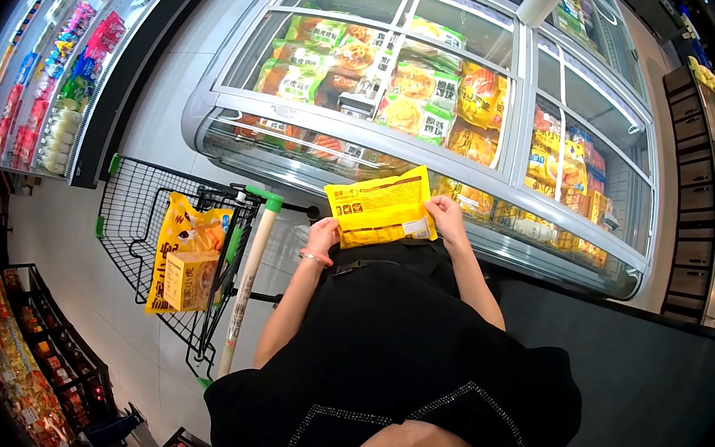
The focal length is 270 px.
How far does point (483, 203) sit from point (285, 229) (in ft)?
3.319

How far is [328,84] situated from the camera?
0.853 metres

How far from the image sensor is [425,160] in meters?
0.540

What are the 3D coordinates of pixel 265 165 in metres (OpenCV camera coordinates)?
(-0.273, -0.170, 0.740)

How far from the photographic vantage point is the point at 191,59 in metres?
1.445

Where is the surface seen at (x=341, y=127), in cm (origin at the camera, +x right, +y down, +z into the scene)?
(-3.4, -20.6, 54.1)

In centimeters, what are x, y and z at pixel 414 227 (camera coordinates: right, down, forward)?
(11.5, 0.9, 53.3)

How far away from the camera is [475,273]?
1.431 feet

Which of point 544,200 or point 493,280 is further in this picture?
point 493,280

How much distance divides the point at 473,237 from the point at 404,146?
369 mm

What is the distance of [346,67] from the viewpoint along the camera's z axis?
77.8 centimetres

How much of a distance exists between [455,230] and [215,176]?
1.387 metres

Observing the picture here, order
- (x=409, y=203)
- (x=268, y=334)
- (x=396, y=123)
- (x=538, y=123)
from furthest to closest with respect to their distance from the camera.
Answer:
(x=538, y=123)
(x=396, y=123)
(x=409, y=203)
(x=268, y=334)

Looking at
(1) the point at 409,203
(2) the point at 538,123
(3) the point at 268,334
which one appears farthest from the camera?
(2) the point at 538,123

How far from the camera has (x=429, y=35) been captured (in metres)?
0.730

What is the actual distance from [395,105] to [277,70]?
0.433 metres

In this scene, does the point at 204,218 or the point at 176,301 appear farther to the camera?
the point at 204,218

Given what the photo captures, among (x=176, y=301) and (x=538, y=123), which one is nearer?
(x=176, y=301)

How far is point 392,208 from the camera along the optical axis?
1.713 feet

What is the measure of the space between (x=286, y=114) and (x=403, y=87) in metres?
0.465

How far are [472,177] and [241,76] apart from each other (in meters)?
0.801

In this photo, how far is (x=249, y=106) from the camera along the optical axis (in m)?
0.540

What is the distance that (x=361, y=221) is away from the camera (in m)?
0.554
